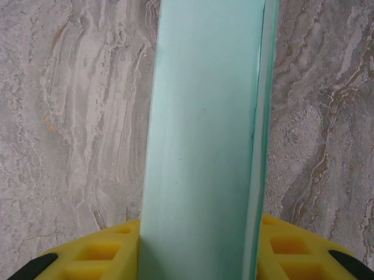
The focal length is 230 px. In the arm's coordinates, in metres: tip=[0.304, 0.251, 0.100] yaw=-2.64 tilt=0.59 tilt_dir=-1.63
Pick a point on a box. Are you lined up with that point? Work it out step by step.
Box: pixel (205, 146)
Where the gripper would land: (190, 226)
Gap right in the image ≈ -0.003 m
Gap up in the image ≈ 0.031 m
Image right, in the arm's axes = (cos(yaw), sin(yaw)) = (cos(-2.64), sin(-2.64)) = (-0.877, -0.481)
Image up, in the arm's axes = (-sin(yaw), cos(yaw)) = (0.481, -0.877)
Move = gap right × image right + gap up × image up = -0.003 × (-0.877, -0.481) + 0.031 × (0.481, -0.877) = (0.018, -0.026) m
New position = tip + move = (0.304, 0.251) + (0.018, -0.026) = (0.322, 0.225) m
Distance to move = √(0.018² + (-0.026)²) = 0.032 m
Lined up (within 0.02 m)? 0.032 ≥ 0.02, so no
